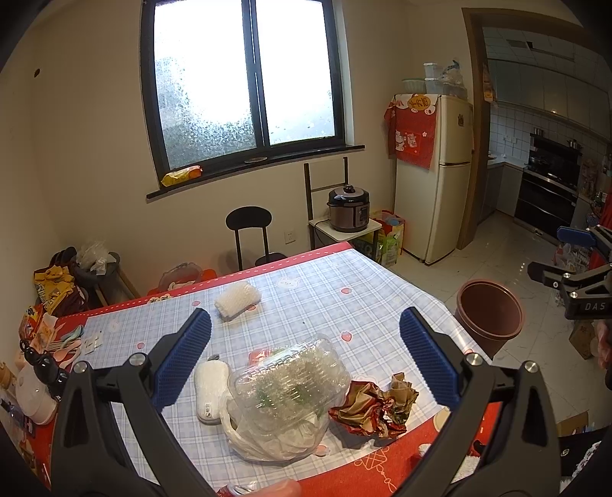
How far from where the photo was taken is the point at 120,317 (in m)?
0.581

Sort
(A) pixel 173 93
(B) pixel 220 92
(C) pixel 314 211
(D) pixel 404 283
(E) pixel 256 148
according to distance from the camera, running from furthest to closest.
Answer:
1. (C) pixel 314 211
2. (E) pixel 256 148
3. (B) pixel 220 92
4. (A) pixel 173 93
5. (D) pixel 404 283

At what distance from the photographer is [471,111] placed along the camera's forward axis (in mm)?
1282

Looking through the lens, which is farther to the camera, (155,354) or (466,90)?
(466,90)

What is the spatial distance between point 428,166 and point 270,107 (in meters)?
1.192

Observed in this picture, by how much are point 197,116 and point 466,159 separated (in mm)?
1984

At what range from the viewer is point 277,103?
4.649ft

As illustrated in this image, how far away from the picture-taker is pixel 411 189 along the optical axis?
1736 millimetres

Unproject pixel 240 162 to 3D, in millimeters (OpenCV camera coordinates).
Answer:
(-431, -538, 1428)

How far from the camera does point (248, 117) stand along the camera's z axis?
4.492 ft

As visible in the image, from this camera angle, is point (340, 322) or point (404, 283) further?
point (404, 283)

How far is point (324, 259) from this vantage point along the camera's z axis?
791mm

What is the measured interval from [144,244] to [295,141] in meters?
1.258

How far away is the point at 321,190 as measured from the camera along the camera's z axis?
1724 millimetres

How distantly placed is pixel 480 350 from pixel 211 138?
1638mm

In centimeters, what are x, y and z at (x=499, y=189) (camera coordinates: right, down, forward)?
(268.8, -76.6, 238.3)

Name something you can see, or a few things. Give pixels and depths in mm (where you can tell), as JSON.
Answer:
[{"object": "red can", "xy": [239, 490]}, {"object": "clear plastic container", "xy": [287, 377]}, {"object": "white bag", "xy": [275, 440], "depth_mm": 261}]

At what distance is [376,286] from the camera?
649mm
